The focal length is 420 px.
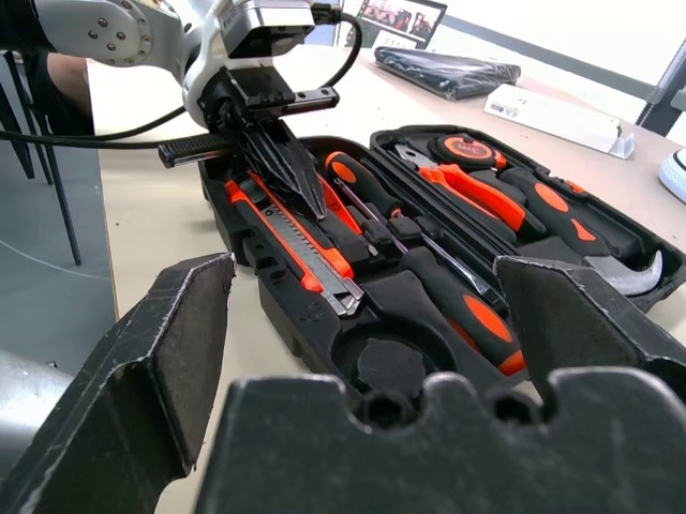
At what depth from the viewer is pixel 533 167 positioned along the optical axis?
0.38 m

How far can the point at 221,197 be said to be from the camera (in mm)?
273

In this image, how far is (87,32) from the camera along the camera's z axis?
274 mm

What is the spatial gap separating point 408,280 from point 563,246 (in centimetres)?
13.2

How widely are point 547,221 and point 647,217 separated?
0.627 feet

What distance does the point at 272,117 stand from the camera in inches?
10.90

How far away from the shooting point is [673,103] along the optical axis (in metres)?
0.70

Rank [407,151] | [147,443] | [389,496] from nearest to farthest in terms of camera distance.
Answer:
[389,496], [147,443], [407,151]

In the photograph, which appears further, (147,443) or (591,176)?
(591,176)

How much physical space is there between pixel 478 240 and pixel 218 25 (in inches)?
7.97

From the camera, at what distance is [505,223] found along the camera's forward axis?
305mm

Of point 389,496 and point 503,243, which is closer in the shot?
point 389,496

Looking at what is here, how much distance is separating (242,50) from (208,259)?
0.659 ft

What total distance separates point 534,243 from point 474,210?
47mm

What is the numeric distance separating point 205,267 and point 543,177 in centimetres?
34.5

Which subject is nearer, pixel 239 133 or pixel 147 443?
pixel 147 443

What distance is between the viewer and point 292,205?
0.27 m

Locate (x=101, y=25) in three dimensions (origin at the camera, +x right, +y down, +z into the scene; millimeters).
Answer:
(-153, -149, 272)

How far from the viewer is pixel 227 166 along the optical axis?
0.30 meters

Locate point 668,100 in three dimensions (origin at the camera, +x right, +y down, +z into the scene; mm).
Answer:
(587, -273, 741)

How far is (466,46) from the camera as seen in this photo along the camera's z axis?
0.97 meters

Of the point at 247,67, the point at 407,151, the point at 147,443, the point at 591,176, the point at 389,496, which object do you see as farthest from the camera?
the point at 591,176

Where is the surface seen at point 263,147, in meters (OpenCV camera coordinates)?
(-0.047, -0.068, 0.269)
